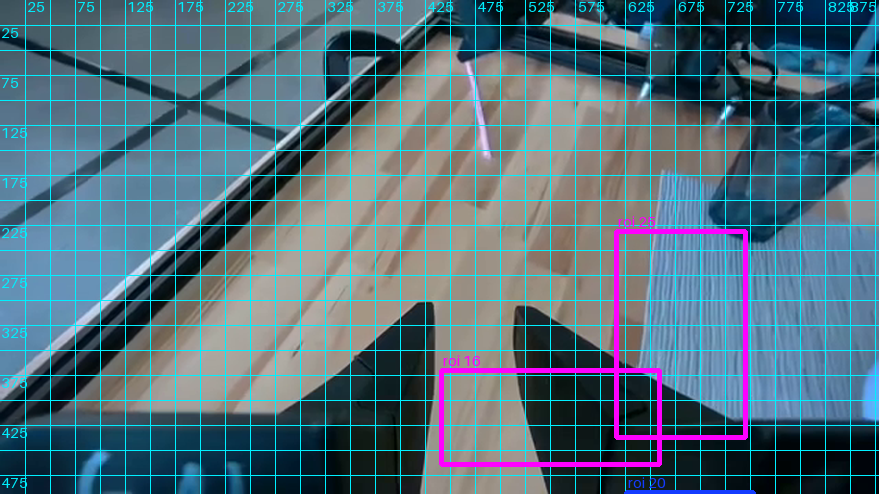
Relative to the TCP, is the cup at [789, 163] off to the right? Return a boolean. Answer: true
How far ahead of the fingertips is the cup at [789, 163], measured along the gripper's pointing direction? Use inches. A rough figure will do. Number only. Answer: 11
